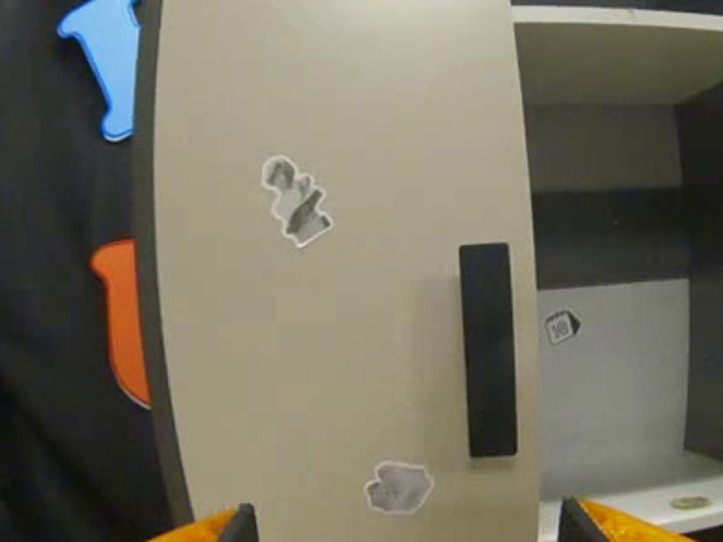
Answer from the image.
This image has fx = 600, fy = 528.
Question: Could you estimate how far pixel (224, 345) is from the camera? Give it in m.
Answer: 0.376

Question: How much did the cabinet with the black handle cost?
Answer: Can't tell from the photo.

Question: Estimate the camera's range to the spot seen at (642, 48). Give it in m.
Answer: 0.412

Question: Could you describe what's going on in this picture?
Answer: A pale beige door or panel with a black handle and a couple of grey stickers fills the middle of the view, beside an open compartment on the right. Part of a blue object and part of an orange one show against dark fabric on the left. Two orange and dark gripper fingertips poke in at the bottom edge.

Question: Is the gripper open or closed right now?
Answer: It looks open, with its two orange-tipped fingers wide apart.

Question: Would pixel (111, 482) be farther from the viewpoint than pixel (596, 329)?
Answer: yes

